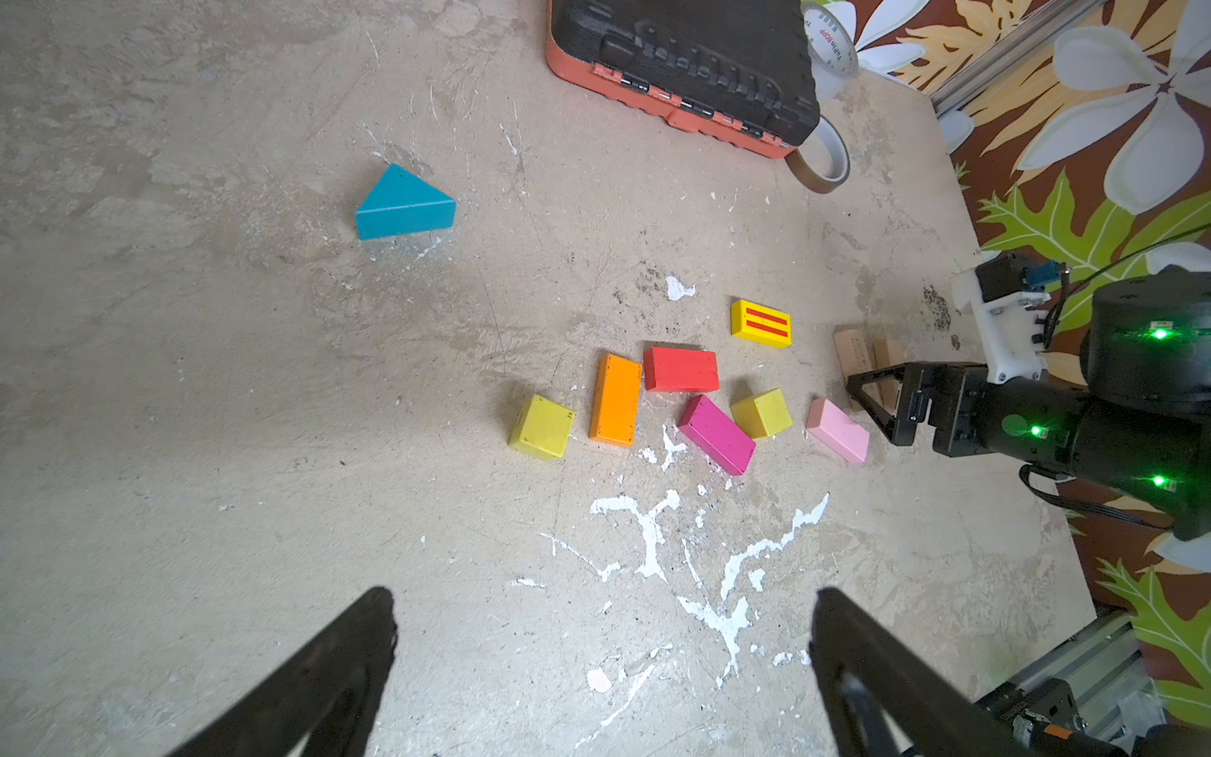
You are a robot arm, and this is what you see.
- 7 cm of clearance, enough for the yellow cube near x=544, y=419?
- Yes.
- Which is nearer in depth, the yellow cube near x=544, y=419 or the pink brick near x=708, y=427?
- The yellow cube.
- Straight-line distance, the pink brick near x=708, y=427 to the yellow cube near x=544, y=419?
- About 13.5 cm.
